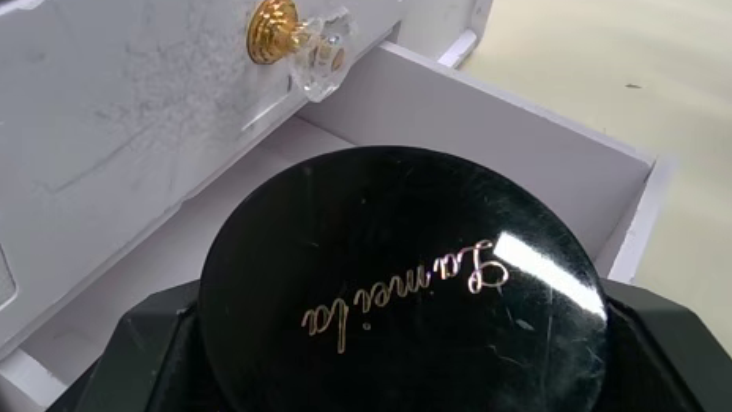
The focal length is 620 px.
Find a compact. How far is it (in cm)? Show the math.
Location: (404, 311)
Opposite edges: (220, 387), (600, 286)
Apparent span = √((600 - 220)² + (387 - 286)²) = 393 px
Actual span ≈ 4.8 cm
Depth = focal length · actual span / apparent span = 620 · 4.8 / 393 = 7.6 cm
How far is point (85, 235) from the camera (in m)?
0.099
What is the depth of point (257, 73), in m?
0.125
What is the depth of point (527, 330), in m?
0.073
